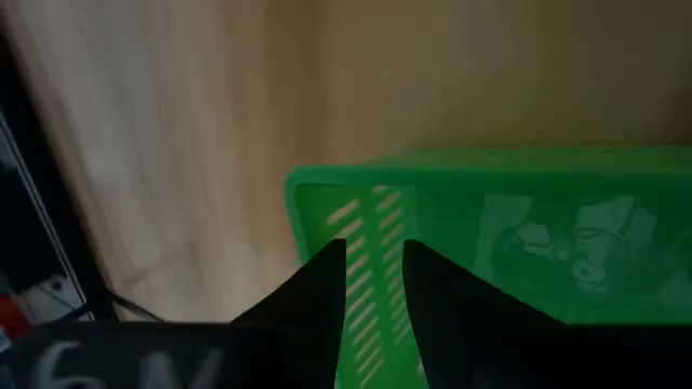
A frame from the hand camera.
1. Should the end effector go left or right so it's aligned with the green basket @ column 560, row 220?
right
